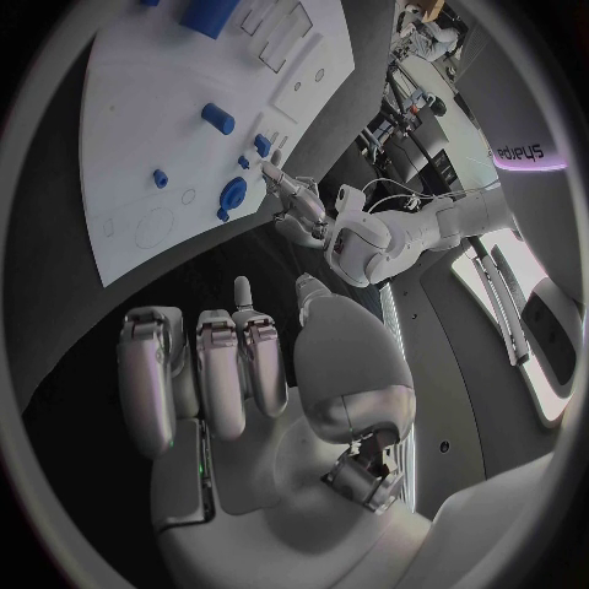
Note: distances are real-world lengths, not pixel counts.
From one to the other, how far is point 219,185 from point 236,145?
6.4 cm

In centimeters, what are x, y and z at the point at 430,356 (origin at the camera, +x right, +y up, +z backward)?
(153.4, -55.0, -136.8)

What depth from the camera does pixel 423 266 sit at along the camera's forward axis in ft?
7.23

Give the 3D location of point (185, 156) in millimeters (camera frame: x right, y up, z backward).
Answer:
(-115, 121, -137)

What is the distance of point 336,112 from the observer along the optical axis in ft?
1.06

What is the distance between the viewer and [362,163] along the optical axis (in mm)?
1156

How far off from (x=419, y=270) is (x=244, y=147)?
303.4cm

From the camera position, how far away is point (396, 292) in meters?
2.45

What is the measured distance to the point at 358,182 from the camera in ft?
3.98

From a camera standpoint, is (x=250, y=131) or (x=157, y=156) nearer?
(x=157, y=156)

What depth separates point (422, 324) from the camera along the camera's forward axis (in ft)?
5.51

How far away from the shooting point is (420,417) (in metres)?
1.09

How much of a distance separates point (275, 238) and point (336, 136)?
64.4 cm

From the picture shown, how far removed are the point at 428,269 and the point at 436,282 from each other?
0.34m

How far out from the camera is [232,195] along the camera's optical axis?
0.27 meters

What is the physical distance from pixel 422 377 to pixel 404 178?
1588mm

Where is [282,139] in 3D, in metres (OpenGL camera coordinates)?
(-0.013, 0.236, -0.262)

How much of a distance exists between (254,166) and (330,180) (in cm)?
124.0

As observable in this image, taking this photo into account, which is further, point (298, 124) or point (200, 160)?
point (298, 124)

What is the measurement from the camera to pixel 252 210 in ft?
1.37

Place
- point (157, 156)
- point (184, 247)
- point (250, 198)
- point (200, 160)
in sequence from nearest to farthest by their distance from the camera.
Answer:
point (157, 156) → point (200, 160) → point (184, 247) → point (250, 198)

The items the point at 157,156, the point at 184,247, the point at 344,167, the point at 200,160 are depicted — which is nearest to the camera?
the point at 157,156

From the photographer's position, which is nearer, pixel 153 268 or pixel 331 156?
pixel 153 268
